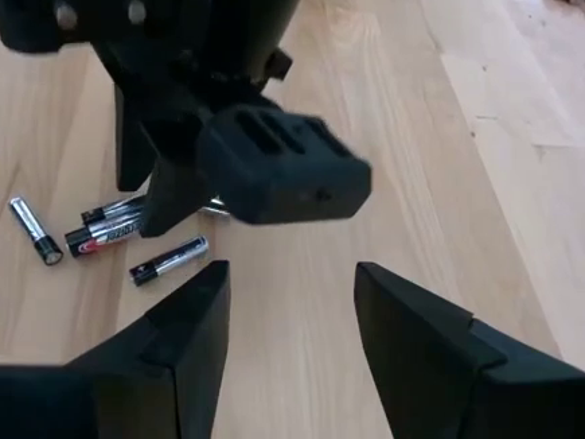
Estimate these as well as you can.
Does the small silvery cylindrical battery seen at <46, 248> lie left or right of the jaws? Answer: Left.
distance camera the small silvery cylindrical battery seen at <46, 248>
(Unit: mm) Answer: 222 millimetres.
